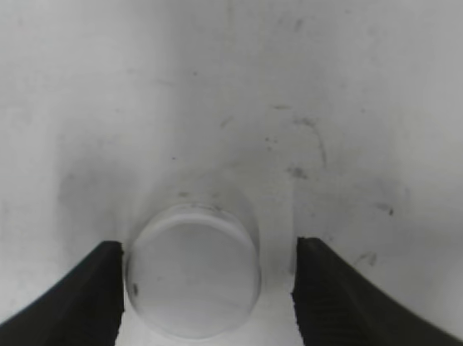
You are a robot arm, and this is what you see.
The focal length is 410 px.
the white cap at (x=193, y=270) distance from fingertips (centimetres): 1.0
